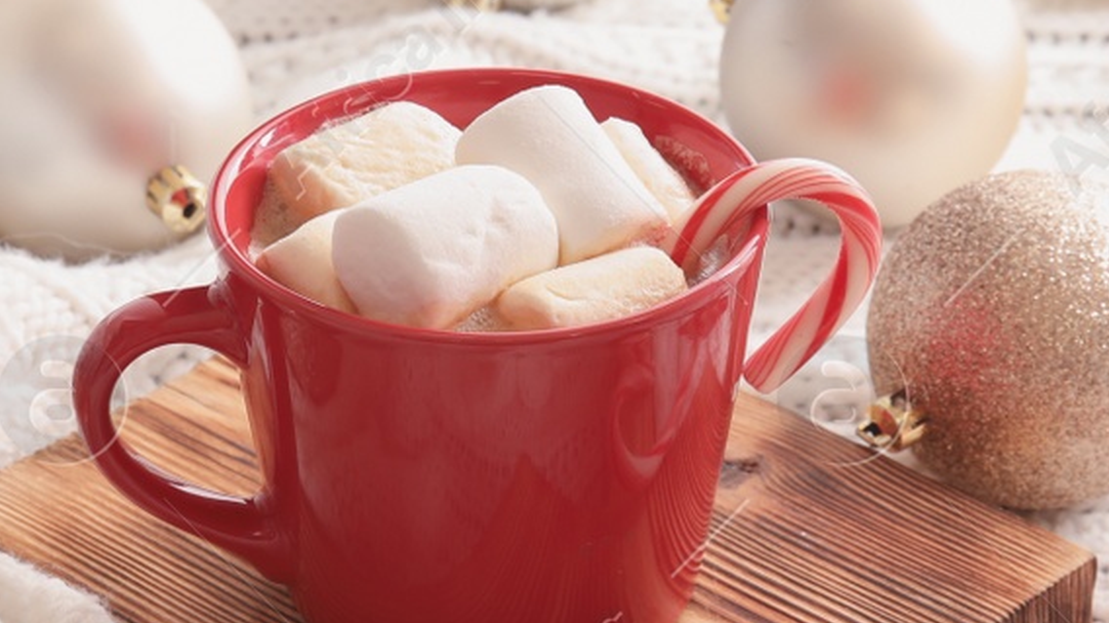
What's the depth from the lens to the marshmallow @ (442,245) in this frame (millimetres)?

525

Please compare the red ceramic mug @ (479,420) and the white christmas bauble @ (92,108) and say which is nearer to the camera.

red ceramic mug

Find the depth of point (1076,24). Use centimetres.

78.2

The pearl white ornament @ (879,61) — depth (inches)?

27.2

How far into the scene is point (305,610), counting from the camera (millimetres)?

572

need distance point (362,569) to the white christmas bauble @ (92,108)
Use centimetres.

16.8

